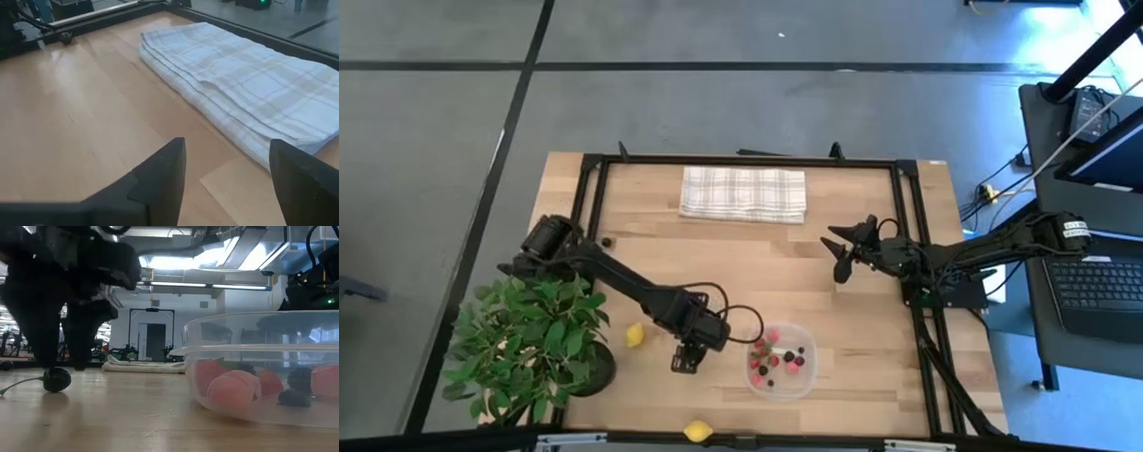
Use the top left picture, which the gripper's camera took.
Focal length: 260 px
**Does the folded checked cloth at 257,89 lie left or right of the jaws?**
Right

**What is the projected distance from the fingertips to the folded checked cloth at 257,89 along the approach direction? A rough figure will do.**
20 centimeters

